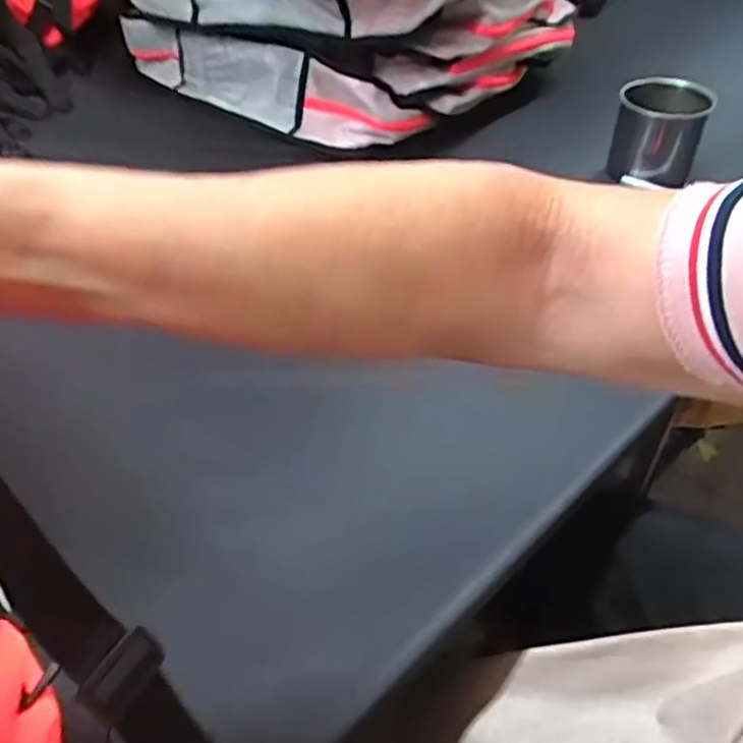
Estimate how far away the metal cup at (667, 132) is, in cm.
81.5
